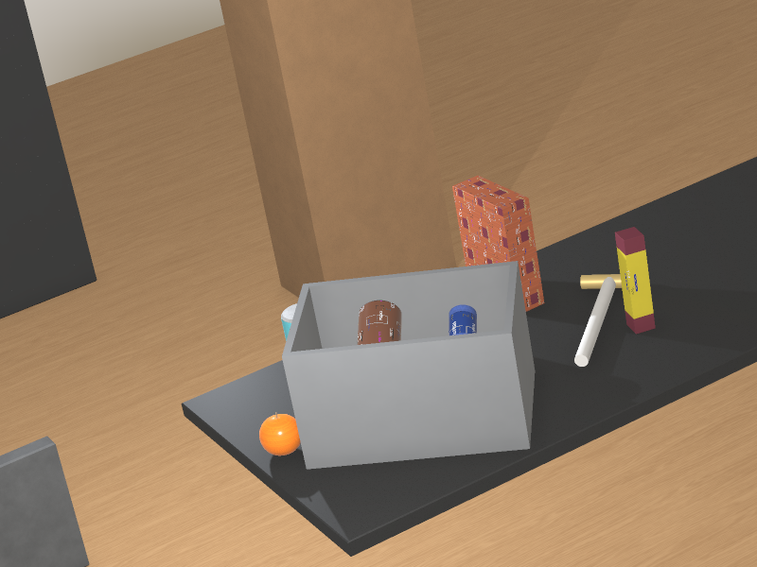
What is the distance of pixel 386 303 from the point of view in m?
3.425

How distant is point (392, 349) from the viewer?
3.266 m

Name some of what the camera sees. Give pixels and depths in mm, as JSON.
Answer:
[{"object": "hammer", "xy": [597, 312], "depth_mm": 3658}]

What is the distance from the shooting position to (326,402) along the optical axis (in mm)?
3325

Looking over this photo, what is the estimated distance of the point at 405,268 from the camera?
566.2 centimetres

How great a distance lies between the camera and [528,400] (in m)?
3.387

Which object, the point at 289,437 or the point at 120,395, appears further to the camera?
the point at 120,395

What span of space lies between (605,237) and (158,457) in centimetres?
157.9

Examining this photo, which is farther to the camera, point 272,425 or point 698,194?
point 698,194

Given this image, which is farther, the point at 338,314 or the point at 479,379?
the point at 338,314

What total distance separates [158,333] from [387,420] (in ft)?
8.088

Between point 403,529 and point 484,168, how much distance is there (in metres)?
3.238

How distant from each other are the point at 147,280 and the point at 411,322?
2.629 m

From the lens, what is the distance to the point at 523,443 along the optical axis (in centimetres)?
332.4

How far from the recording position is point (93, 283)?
6081 millimetres

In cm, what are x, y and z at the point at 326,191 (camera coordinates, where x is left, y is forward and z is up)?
(14.0, 544.9, 25.0)

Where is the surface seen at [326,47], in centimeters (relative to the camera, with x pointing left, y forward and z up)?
(13.6, 530.9, 62.4)

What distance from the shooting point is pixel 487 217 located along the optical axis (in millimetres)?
3715
